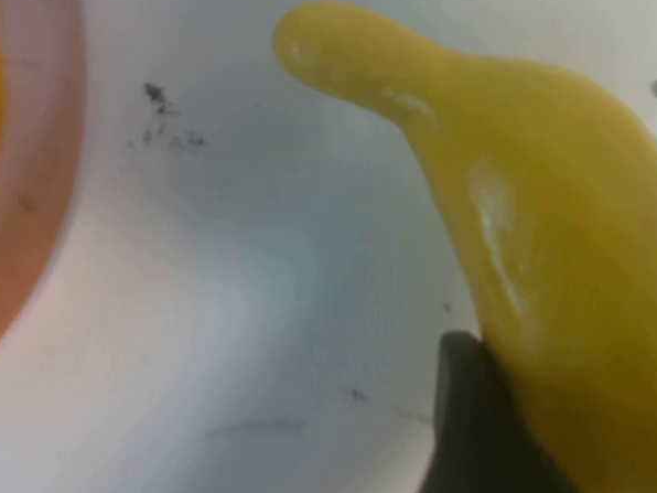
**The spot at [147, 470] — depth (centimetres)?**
About 15.3 cm.

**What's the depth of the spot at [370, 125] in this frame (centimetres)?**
It's 13.9 cm away.

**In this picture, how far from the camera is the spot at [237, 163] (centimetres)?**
The camera is 13.9 cm from the spot at [237, 163].

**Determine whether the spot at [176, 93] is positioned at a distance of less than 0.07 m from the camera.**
no

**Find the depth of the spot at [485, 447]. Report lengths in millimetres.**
I'd say 78 mm.

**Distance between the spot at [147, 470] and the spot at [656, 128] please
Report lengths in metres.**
0.136 m

